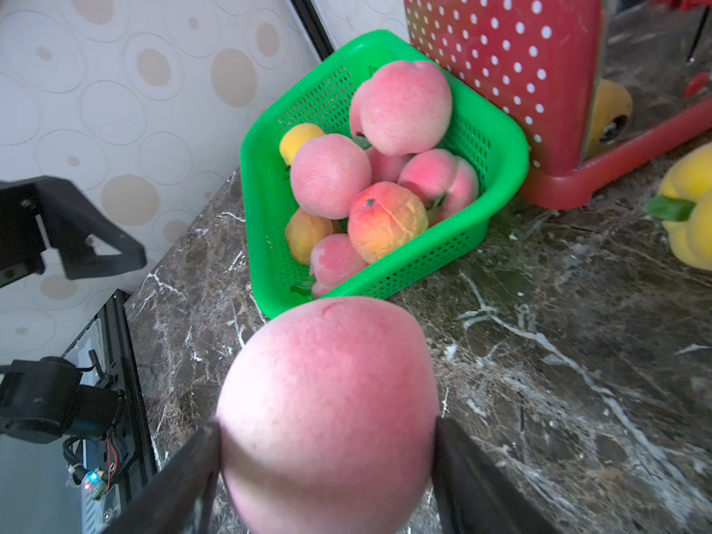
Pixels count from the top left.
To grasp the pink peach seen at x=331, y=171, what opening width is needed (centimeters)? 7.0 centimeters
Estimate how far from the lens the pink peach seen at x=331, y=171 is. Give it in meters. 0.278 meters
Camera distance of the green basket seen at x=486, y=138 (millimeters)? 258 millimeters
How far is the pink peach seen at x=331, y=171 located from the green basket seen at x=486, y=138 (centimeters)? 13.6 centimeters
